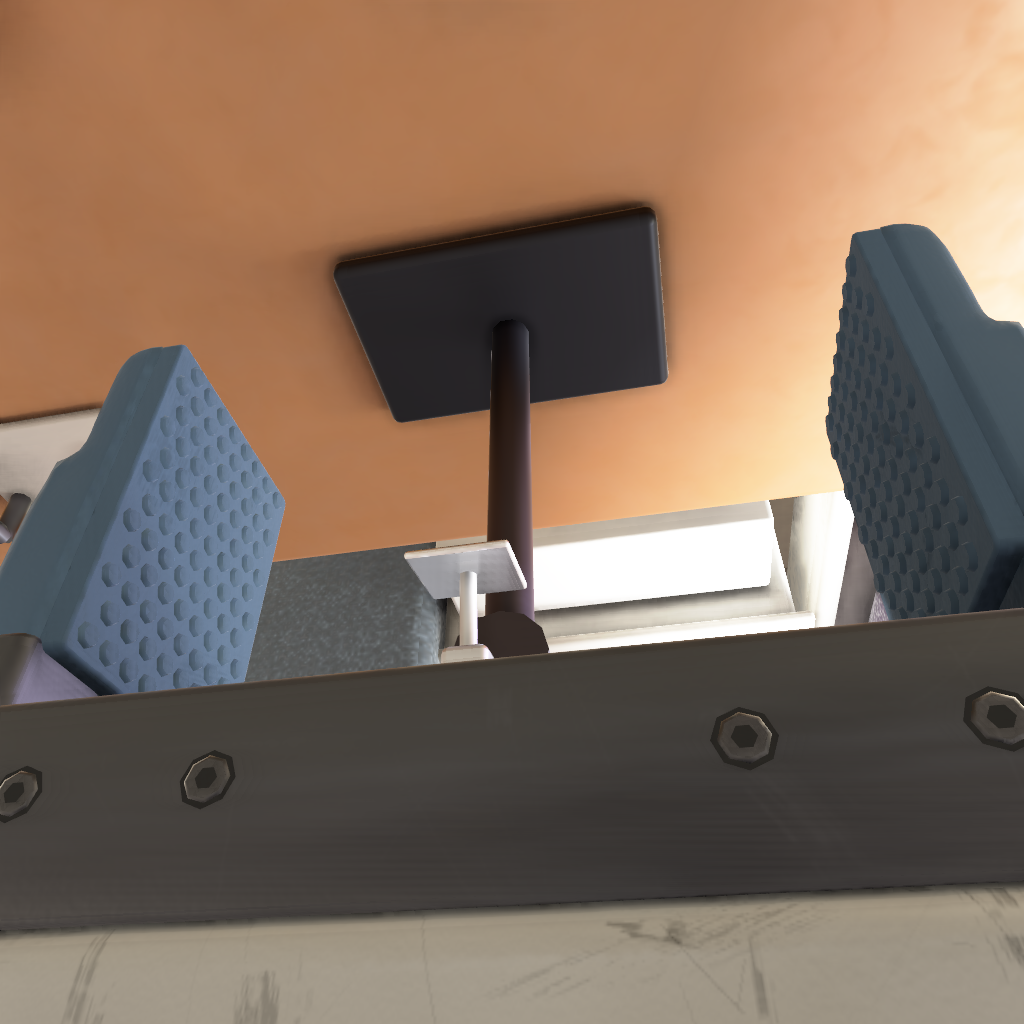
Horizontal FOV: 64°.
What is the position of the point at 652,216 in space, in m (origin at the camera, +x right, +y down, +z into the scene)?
(0.073, -0.154, 0.430)

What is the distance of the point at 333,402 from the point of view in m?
0.55

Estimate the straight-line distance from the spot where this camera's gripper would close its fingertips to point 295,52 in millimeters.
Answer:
331

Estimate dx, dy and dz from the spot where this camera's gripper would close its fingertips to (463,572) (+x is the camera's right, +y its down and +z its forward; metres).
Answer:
(-0.018, 0.040, 0.156)

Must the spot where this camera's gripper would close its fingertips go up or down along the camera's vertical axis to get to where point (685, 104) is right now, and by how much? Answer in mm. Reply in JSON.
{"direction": "up", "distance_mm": 177}

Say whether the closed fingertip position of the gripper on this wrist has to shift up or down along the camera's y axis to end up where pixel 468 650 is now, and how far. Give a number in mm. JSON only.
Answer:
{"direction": "down", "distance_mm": 64}

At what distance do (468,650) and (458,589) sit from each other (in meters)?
0.04

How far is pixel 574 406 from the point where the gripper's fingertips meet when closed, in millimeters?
424

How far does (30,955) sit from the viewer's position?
0.201 feet

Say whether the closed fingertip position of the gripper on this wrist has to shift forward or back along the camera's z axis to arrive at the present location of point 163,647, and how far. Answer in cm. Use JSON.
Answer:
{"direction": "back", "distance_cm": 2.2}

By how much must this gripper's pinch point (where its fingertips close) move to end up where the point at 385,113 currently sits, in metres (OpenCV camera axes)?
(-0.063, -0.174, 0.271)

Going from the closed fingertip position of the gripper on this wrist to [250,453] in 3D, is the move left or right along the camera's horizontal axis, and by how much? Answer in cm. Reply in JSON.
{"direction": "left", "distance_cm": 4.5}

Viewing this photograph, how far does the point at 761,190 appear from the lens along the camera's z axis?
1.416ft

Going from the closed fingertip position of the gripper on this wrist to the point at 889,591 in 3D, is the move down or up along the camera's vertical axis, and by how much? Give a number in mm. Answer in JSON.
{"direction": "down", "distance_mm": 30}

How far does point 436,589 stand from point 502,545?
4.0cm

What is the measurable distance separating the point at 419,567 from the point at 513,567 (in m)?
0.03

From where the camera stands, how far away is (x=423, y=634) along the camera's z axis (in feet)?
4.13

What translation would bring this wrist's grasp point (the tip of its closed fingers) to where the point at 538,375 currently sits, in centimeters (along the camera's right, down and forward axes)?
(1.5, -6.5, 37.9)

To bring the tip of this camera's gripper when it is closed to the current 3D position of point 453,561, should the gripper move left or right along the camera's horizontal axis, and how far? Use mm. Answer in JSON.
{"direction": "left", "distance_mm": 21}

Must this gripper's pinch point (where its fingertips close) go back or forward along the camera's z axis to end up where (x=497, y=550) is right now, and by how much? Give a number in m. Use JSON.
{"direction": "forward", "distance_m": 0.143}
